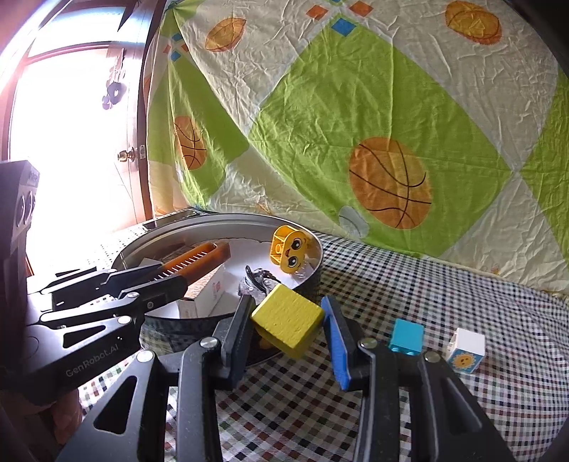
**I need the actual distance from the yellow block at (286, 320) to the point at (175, 169), not the on-screen one. In m, please. Format: JSON**
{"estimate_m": 0.679}

**depth of the yellow block at (286, 320)
In m, please. Format: JSON**
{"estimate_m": 0.097}

**Tell me if the point at (239, 252) is nearer to the camera than 0.2 metres. Format: JSON**
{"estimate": false}

**distance from camera to the point at (139, 195) in m? Format: JSON**
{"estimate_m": 0.704}

